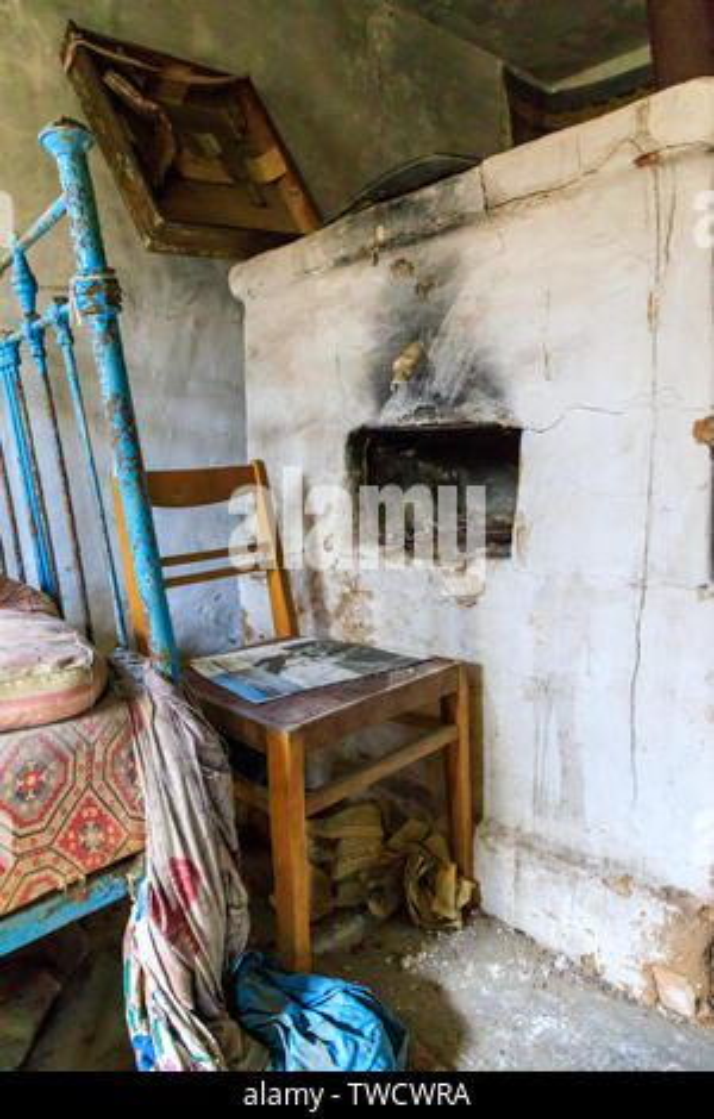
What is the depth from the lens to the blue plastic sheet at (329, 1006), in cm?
121.3
